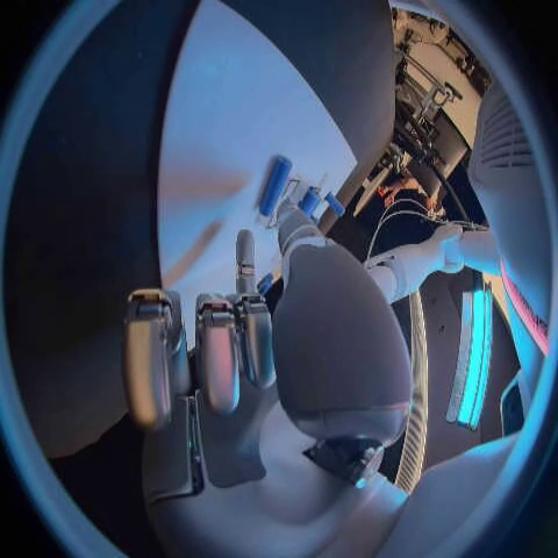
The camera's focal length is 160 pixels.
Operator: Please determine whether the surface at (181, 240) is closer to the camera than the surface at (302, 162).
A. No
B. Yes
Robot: B
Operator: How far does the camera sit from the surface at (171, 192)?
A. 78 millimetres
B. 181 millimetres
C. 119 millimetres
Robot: A
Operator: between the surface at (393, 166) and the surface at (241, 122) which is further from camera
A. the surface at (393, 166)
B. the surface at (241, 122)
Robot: A
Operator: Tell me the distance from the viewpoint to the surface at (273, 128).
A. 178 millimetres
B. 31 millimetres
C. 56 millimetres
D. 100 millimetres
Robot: D
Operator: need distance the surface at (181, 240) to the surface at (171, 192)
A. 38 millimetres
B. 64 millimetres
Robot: A
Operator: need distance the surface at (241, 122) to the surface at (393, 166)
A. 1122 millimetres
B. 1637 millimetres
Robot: B
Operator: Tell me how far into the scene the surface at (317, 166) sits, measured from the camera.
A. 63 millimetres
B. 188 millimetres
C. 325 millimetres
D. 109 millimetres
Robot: B
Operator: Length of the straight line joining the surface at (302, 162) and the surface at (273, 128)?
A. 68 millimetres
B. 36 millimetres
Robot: A
